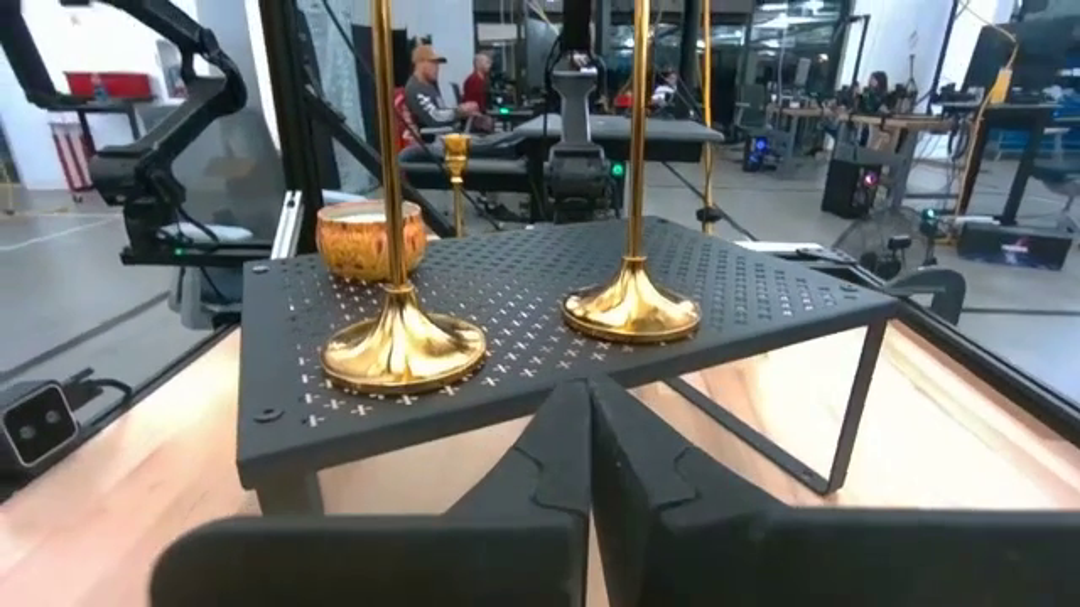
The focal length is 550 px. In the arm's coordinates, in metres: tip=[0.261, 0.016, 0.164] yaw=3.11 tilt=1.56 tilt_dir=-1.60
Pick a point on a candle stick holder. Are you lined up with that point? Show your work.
Candle stick holder: pixel (410, 351)
Spot straight below the gripper: below the image
Gap right in the image ≈ -0.058 m
Gap up in the image ≈ 0.093 m
Image right, in the arm's axes = (cos(yaw), sin(yaw)) = (cos(3.11), sin(3.11)) = (-1.000, 0.032)
Image up, in the arm's axes = (-sin(yaw), cos(yaw)) = (-0.032, -1.000)
Move = gap right * image right + gap up * image up = -0.058 * (-1.000, 0.032) + 0.093 * (-0.032, -1.000) = (0.055, -0.095) m
Goal = tip + move = (0.261, 0.016) + (0.055, -0.095) = (0.316, -0.079) m
Length of the move = sqrt(0.055^2 + (-0.095)^2) = 0.110 m
Lined up (within 0.02 m)? 0.110 >= 0.02, so no
